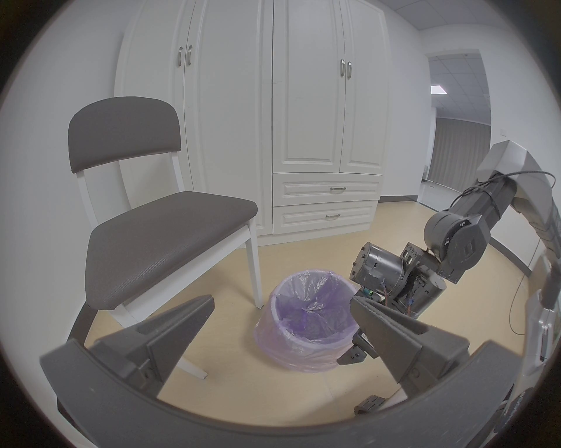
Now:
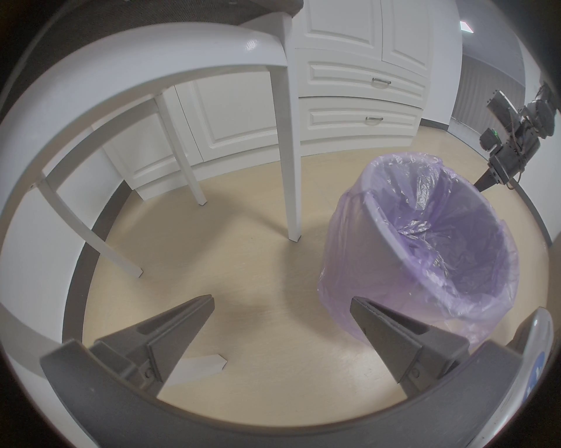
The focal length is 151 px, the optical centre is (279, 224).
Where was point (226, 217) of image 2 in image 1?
[217, 286]
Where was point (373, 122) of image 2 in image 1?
[332, 218]
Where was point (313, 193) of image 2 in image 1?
[278, 276]
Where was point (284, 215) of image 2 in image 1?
[255, 290]
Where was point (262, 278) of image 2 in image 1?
[235, 329]
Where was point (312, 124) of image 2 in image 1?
[284, 223]
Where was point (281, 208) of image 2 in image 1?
[254, 285]
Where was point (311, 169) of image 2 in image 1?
[280, 256]
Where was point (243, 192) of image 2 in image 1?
[231, 270]
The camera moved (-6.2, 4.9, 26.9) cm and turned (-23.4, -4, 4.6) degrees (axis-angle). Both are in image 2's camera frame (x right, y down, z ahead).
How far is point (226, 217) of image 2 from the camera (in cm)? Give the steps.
Same point in image 1: (217, 286)
Lens distortion: too large to triangulate
Depth ≈ 46.4 cm
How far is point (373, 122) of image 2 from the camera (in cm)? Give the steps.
Same point in image 1: (332, 218)
Lens distortion: too large to triangulate
Depth ≈ 57.4 cm
